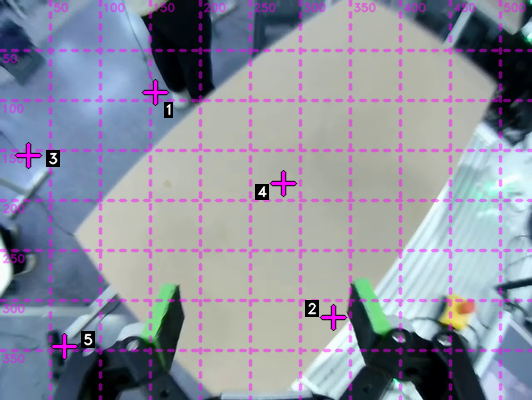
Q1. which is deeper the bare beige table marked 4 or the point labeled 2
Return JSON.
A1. {"value": "bare beige table marked 4"}

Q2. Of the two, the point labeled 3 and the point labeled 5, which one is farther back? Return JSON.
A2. {"value": "point labeled 3"}

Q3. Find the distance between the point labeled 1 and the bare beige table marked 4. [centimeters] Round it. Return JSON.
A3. {"value_cm": 158}

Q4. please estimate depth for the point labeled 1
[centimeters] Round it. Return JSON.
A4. {"value_cm": 183}

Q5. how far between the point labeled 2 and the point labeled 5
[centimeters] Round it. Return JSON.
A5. {"value_cm": 168}

